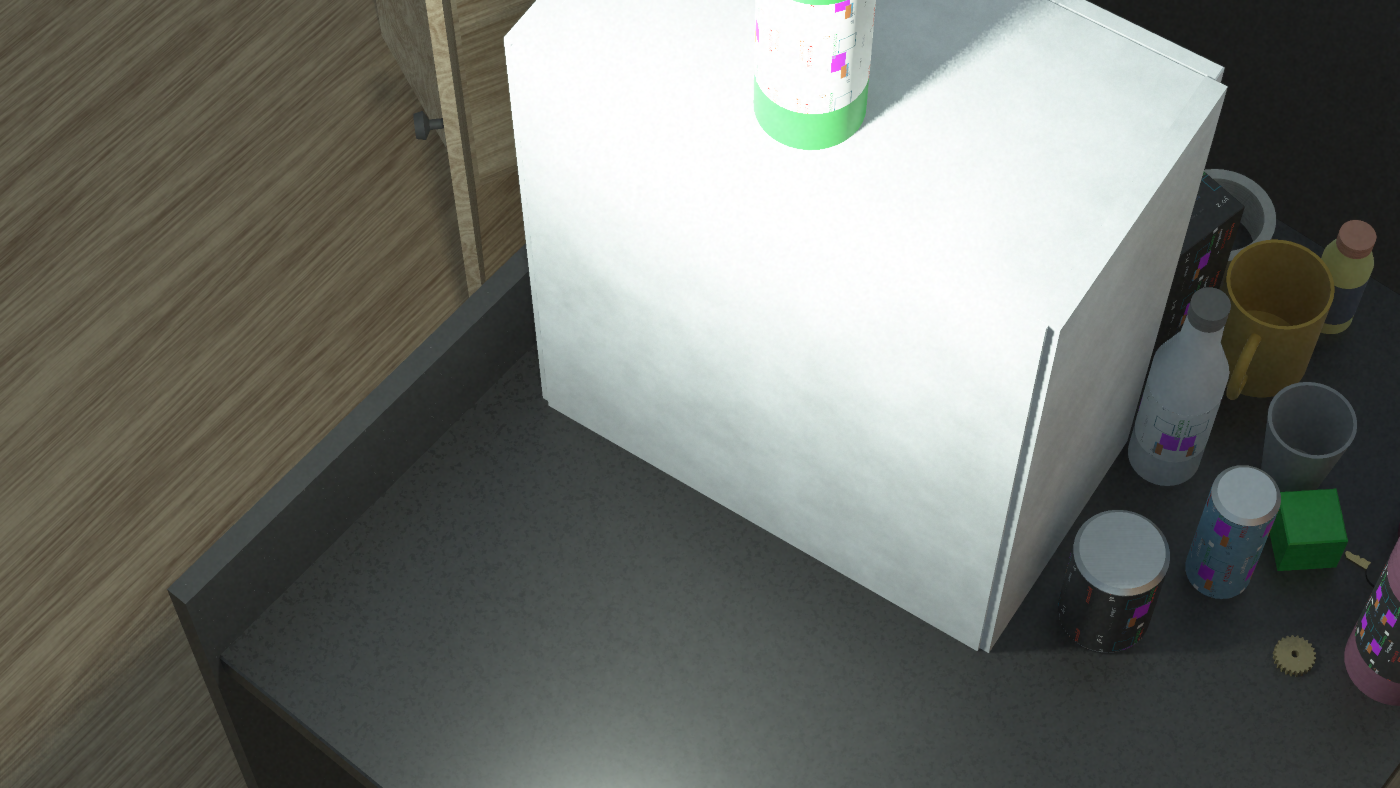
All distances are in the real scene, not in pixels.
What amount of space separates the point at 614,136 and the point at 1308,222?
1.307 meters

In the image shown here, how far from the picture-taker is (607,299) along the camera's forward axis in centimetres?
195.0

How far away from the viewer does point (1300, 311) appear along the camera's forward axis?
85.42 inches

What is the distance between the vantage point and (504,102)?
3138 mm

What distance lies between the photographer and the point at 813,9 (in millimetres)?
1577

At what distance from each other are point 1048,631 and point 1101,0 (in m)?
0.995

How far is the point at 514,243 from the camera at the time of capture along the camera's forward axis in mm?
3048

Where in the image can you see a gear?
(1290, 661)

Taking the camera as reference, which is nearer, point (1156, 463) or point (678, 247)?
point (678, 247)

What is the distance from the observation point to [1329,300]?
2.084 meters

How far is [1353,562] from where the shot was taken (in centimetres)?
208.1

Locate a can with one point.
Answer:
(1113, 580)

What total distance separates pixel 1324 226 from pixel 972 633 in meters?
1.003

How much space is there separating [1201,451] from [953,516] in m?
0.299

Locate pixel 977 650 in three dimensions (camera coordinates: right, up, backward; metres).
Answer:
(0.221, -0.204, -2.043)

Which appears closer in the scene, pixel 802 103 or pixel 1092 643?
pixel 802 103

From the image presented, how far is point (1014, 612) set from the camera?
205.8cm

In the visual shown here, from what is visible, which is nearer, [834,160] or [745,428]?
[834,160]

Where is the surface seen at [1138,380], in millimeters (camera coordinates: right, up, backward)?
(346, 11, -2029)
